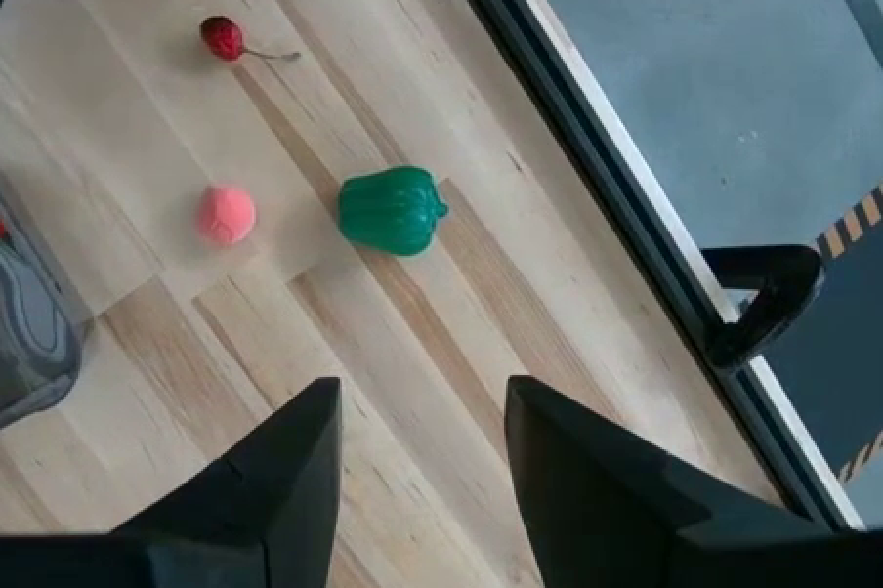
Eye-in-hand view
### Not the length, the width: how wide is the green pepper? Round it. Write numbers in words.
six centimetres

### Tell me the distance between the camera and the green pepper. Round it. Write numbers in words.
thirty-three centimetres

